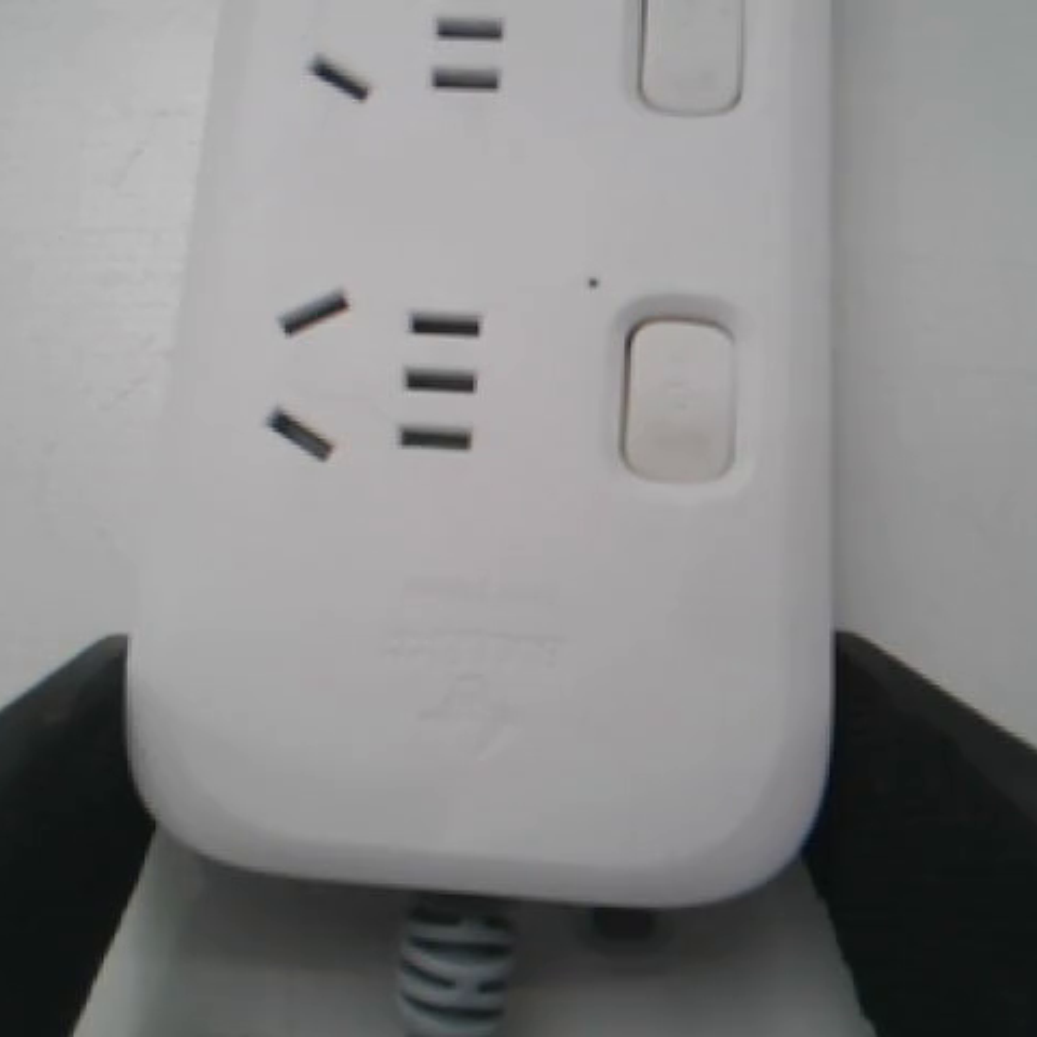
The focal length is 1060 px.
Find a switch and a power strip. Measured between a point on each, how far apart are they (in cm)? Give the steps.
Switch: pixel (681, 366), depth ≈ 11.0 cm
Power strip: pixel (485, 627), depth ≈ 10.2 cm
Gap across the image ≈ 3.3 cm
Depth gap = 11.0 - 10.2 = 0.8 cm
Straight-line distance = √(gap across the image² + depth gap²) = √(3.3² + 0.8²) = 3.4 cm
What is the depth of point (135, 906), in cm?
12.8
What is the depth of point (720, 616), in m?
0.103
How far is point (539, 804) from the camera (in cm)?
9.9
